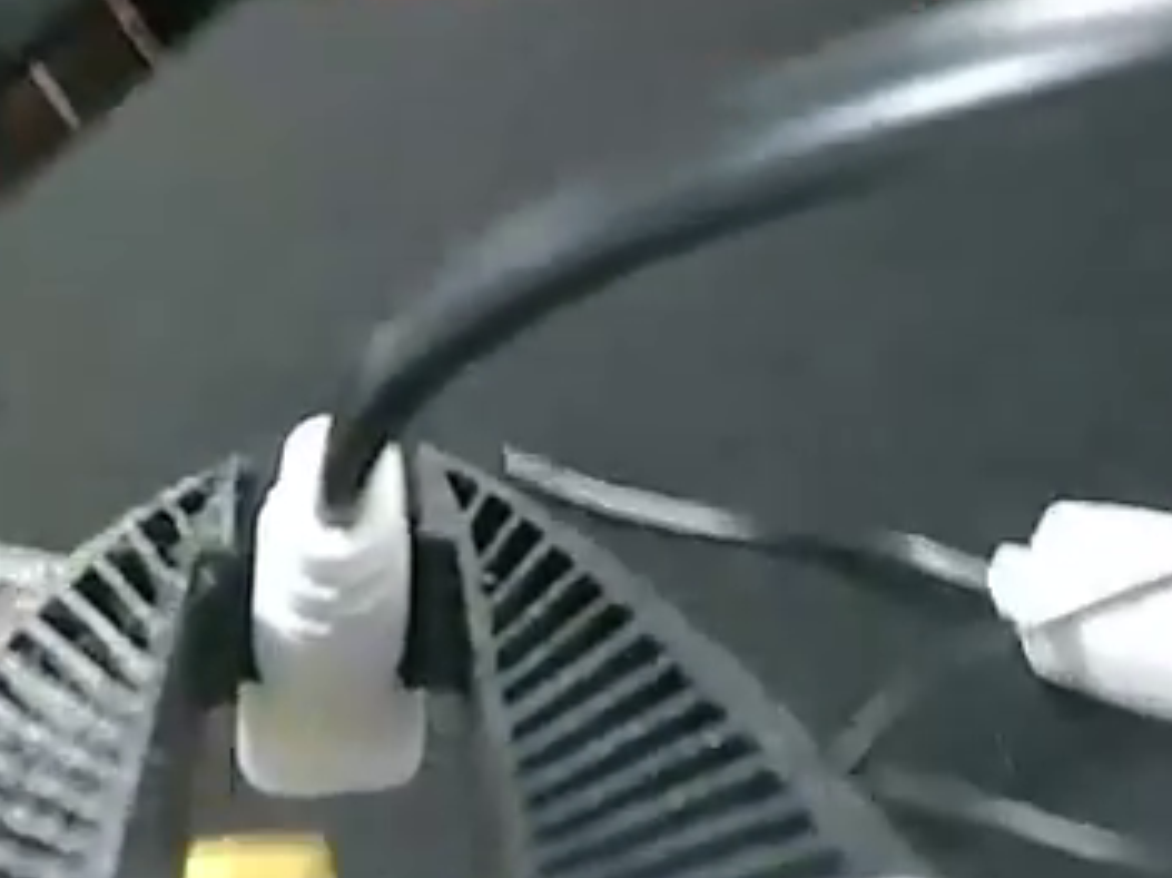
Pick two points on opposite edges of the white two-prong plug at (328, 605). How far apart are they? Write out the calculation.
Physical size ≈ 1.2 cm
Edge pixels: (252, 605), (409, 605)
Size in the image = 409 - 252 = 157 px
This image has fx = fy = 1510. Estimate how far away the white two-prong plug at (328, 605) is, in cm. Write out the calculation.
Depth = focal length · physical size / size in the image = 1510 · 1.2 / 157 = 11.5 cm
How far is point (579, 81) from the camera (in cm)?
55.6
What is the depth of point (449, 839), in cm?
32.8
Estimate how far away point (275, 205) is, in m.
0.594
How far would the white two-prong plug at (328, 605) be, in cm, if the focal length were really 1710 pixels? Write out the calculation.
Depth = focal length · physical size / size in the image = 1710 · 1.2 / 157 = 13.1 cm
